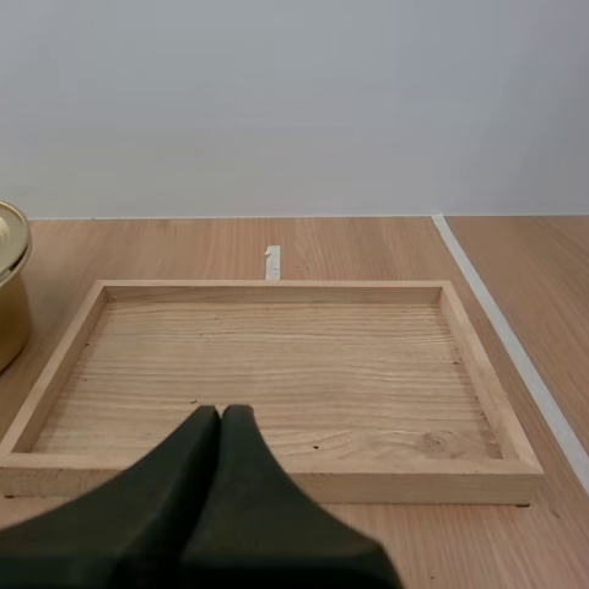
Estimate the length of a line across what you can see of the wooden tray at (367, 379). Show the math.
True size ≈ 26.1 cm
Edge pixels: (34, 389), (505, 392)
Apparent size = √((505 - 34)² + (392 - 389)²) = 471 px
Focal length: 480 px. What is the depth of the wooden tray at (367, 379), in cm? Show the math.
Distance from the camera = focal length × true size / apparent size = 480 × 26.1 / 471 = 26.6 cm
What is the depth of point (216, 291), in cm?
34.9
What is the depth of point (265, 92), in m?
0.415
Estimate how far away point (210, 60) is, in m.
0.400
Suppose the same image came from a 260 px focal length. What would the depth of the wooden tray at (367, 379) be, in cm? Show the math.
Distance from the camera = focal length × true size / apparent size = 260 × 26.1 / 471 = 14.4 cm
